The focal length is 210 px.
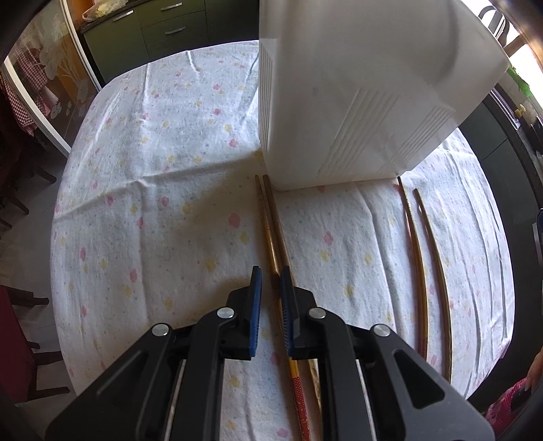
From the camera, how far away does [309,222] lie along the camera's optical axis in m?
0.147

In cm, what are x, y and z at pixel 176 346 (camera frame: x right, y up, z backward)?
(-3.5, -4.7, -6.3)

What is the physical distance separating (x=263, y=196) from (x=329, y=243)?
0.058 m

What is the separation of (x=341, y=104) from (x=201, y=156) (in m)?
0.123

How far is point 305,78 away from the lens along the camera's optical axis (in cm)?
6.1

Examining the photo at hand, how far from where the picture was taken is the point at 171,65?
0.711ft

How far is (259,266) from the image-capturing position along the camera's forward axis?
135 mm

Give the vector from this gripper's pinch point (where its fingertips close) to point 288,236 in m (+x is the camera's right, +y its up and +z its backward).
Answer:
(0.013, 0.025, -0.012)

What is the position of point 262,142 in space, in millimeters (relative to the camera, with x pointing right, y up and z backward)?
(-6, 58, -145)

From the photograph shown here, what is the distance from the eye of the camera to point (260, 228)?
0.470 feet

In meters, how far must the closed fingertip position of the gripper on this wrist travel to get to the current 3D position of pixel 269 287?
0.008

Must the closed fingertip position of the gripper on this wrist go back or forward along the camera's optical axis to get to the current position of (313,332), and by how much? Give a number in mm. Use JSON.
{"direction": "back", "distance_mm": 58}

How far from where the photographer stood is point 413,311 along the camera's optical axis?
129 mm

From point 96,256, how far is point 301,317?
0.539 feet

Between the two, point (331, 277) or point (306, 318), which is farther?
point (331, 277)

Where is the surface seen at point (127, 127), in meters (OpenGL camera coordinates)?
(-0.155, 0.103, -0.172)

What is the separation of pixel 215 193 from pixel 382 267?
0.454 ft

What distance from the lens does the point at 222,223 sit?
14.3 cm

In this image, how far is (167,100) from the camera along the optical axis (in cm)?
18.6

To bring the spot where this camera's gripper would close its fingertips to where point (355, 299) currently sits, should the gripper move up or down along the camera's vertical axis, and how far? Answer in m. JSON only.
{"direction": "down", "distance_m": 0.019}

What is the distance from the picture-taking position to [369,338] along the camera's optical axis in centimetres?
6.5

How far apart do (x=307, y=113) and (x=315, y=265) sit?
0.096 m

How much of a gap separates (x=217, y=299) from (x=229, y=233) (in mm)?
45

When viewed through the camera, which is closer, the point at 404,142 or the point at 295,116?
the point at 295,116

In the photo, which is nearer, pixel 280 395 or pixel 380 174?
pixel 280 395
